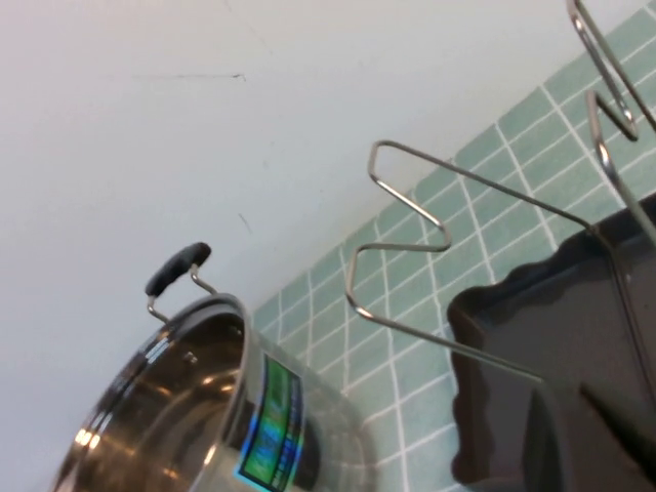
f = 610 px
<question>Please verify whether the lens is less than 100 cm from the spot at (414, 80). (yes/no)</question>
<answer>Yes</answer>
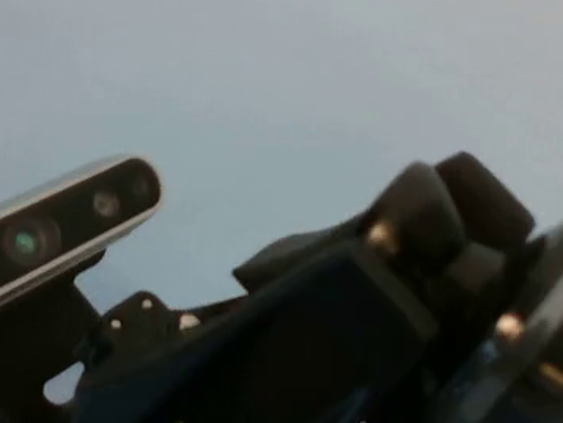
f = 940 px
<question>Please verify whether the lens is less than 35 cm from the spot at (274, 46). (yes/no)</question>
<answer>No</answer>
